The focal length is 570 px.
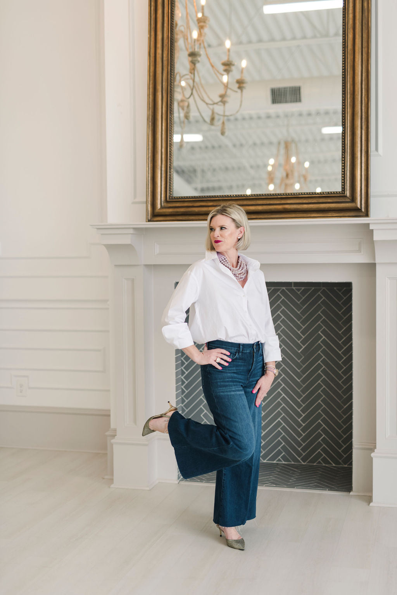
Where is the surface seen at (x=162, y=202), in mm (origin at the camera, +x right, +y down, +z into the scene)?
(-207, -552, 3316)

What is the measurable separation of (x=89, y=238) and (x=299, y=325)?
155 cm

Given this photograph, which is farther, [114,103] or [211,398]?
[114,103]

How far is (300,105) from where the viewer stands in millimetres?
3135

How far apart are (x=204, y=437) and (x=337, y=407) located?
1.51 m

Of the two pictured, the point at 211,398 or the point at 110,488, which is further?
the point at 110,488

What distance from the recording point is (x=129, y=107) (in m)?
3.38

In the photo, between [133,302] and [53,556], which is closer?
[53,556]

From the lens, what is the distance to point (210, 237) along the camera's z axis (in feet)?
8.47

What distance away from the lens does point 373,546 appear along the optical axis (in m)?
2.52

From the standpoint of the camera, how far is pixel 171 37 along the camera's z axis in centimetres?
326

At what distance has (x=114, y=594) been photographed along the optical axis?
2.15m

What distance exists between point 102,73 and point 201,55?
92 centimetres

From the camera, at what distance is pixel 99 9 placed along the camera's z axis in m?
3.87

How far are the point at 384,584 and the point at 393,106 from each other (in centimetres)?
233

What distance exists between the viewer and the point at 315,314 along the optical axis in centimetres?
370

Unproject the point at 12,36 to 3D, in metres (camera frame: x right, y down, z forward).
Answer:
(-1.31, -1.84, 4.05)

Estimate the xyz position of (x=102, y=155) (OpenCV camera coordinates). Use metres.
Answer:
(-0.65, -0.97, 3.92)

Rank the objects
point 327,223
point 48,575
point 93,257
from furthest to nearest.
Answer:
1. point 93,257
2. point 327,223
3. point 48,575

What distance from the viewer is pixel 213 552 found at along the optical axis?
249 centimetres

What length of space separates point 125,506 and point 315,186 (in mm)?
1992

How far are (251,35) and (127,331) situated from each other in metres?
1.81

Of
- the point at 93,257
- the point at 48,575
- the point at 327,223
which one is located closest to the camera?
the point at 48,575
